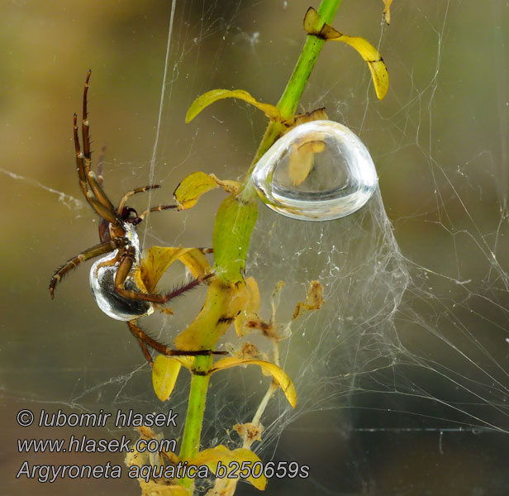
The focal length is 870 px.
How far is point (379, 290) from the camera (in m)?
0.14
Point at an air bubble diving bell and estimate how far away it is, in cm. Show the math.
Location: (316, 172)
Endpoints: (252, 180), (373, 165)
Apparent size = sqrt((373 - 252)^2 + (180 - 165)^2) = 122 px
Physical size ≈ 1.2 cm
Depth = focal length * physical size / apparent size = 870 * 1.2 / 122 = 8.6 cm
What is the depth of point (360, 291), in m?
0.14
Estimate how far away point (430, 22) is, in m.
0.13
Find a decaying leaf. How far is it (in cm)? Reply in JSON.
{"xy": [266, 368], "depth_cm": 9.2}
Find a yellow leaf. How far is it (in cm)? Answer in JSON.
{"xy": [230, 94], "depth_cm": 8.8}
